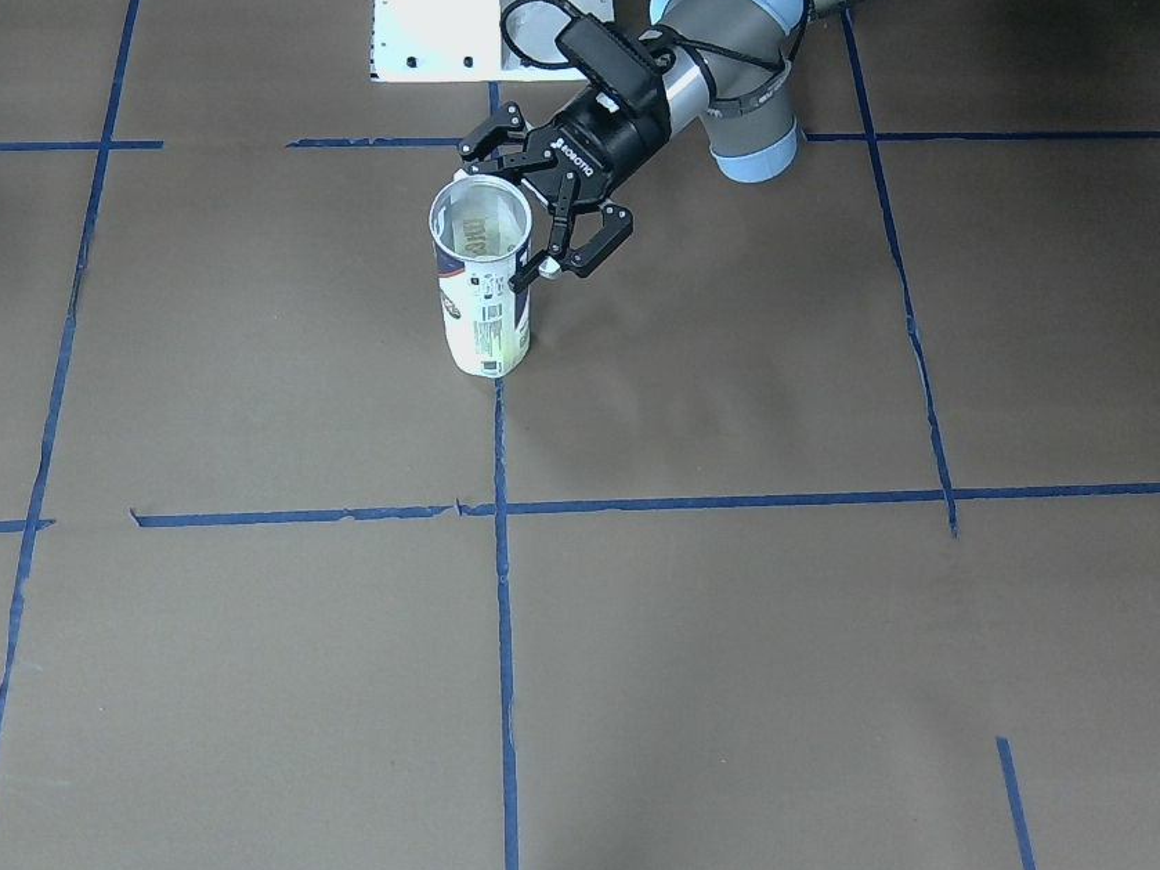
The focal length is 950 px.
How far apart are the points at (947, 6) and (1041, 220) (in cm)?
30.4
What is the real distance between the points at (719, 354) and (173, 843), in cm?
61.0
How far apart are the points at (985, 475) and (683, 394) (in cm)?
28.2
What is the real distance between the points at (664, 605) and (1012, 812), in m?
0.31
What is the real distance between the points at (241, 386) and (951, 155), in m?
0.76
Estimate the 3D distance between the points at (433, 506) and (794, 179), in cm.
50.3
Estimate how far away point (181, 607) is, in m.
0.79
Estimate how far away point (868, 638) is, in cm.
80.6
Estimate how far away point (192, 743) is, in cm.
74.9
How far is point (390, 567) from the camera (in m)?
0.81
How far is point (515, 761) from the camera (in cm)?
75.1
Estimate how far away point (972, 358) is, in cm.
92.1
